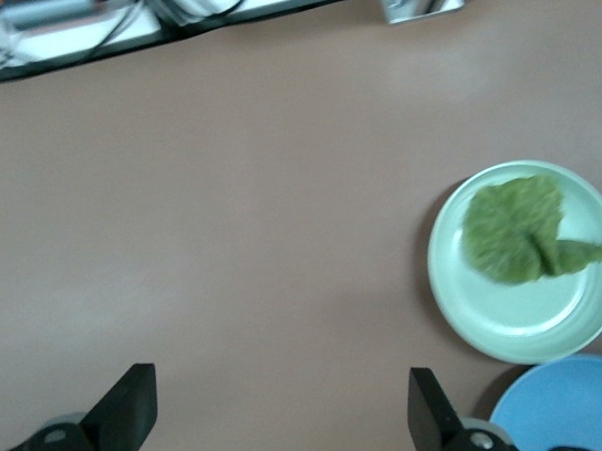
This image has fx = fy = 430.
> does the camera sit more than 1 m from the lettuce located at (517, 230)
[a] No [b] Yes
[a]
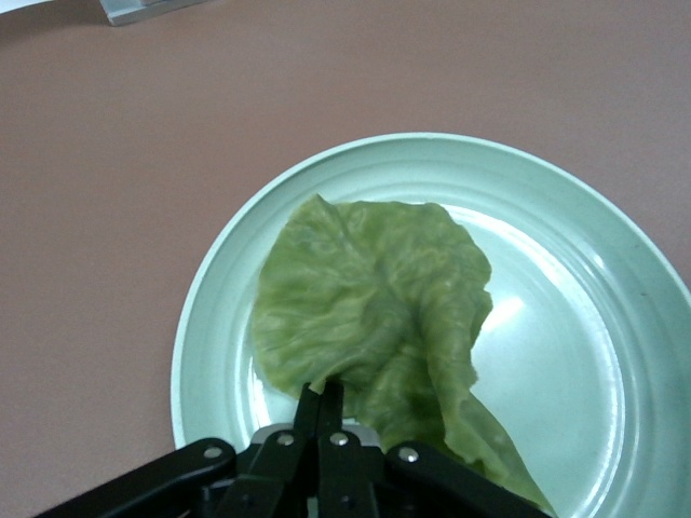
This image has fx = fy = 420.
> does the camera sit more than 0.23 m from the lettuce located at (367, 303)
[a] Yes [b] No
[b]
